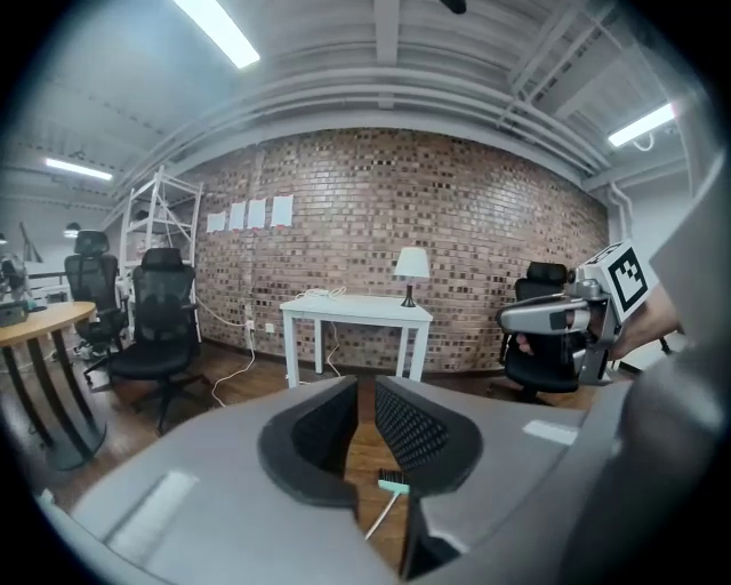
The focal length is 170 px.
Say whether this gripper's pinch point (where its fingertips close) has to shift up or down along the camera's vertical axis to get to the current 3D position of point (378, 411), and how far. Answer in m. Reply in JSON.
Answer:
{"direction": "down", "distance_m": 0.027}

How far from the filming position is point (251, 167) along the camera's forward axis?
1405mm

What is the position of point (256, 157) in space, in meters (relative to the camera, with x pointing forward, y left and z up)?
(1.388, 1.164, 1.467)

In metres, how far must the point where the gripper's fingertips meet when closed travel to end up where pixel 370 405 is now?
1.296

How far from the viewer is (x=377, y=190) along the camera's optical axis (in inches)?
53.10

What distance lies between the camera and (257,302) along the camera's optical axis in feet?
5.094

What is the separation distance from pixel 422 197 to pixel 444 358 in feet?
4.806

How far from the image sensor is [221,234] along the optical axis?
1.511 metres

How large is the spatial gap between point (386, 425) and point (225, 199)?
235.8 cm

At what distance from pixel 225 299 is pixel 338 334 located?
52.29 inches

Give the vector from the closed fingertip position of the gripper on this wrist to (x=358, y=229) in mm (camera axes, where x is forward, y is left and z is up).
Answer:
(1291, 58, 590)

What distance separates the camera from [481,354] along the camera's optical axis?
1.422m

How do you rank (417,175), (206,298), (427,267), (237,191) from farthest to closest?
(206,298) > (237,191) > (417,175) > (427,267)

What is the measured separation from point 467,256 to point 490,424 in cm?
160.1

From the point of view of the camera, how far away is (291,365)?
0.966m

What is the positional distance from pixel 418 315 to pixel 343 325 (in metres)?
0.812

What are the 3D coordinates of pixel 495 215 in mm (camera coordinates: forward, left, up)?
(1279, -1209, 711)

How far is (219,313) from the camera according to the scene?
1616mm

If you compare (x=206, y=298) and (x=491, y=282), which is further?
(x=206, y=298)

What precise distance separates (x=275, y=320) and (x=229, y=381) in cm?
70.3

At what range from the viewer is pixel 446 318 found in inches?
55.87

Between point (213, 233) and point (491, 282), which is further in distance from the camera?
point (213, 233)

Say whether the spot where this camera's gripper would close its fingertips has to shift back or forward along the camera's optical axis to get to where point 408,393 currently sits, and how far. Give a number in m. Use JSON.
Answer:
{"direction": "back", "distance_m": 0.027}

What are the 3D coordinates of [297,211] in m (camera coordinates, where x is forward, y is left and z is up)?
(1.423, 0.605, 0.733)

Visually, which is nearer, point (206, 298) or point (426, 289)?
point (426, 289)

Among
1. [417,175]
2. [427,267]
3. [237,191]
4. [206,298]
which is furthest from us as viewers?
[206,298]

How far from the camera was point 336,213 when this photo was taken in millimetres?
1399
